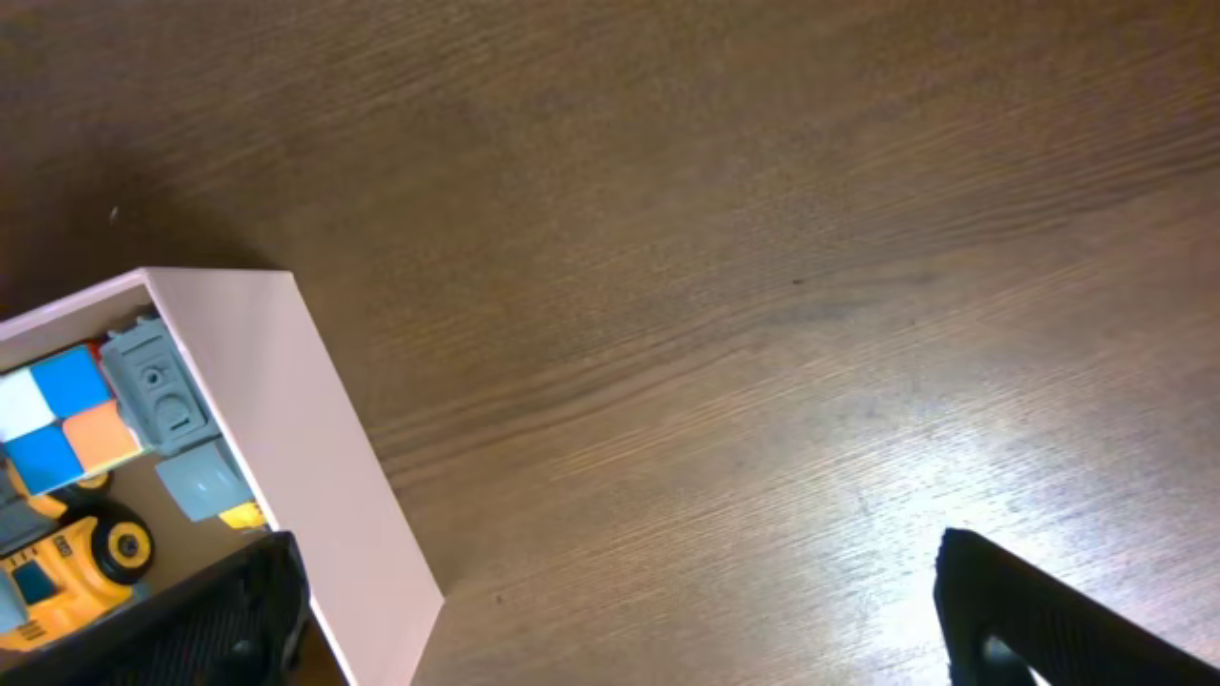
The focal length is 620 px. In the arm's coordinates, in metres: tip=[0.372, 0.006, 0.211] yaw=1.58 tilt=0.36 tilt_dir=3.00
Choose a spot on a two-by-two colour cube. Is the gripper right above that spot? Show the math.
Two-by-two colour cube: at (65, 435)
Spot straight below the gripper: (583, 376)
Gap right in the picture ~ -0.215 m
Gap up in the picture ~ -0.017 m
Picture right, in the arm's axes = (cos(yaw), sin(yaw)) = (cos(1.58), sin(1.58)) = (-0.009, 1.000)
Picture up, in the arm's axes = (-sin(yaw), cos(yaw)) = (-1.000, -0.009)
Move = gap right * picture right + gap up * picture up = -0.215 * (-0.009, 1.000) + (-0.017) * (-1.000, -0.009) = (0.019, -0.215) m
Goal = tip + move = (0.372, 0.006) + (0.019, -0.215) = (0.391, -0.209) m
Distance to move = sqrt(0.019**2 + (-0.215)**2) = 0.216 m
Lined up (within 0.02 m)? 0.216 >= 0.02, so no
